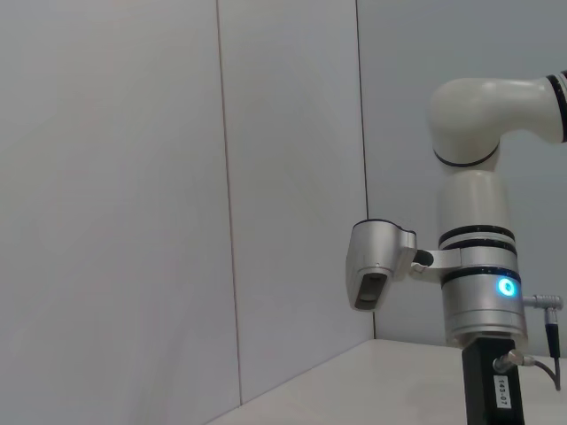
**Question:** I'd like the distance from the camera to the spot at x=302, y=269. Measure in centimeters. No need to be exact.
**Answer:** 76 cm

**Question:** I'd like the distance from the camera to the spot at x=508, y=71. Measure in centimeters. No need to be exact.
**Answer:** 84 cm

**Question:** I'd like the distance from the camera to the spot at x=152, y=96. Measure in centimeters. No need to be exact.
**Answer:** 53 cm

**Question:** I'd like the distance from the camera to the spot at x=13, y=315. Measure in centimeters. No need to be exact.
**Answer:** 43 cm

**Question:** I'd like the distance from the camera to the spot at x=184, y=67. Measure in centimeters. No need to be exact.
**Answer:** 57 cm

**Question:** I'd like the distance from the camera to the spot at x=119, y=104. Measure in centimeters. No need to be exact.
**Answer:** 50 cm

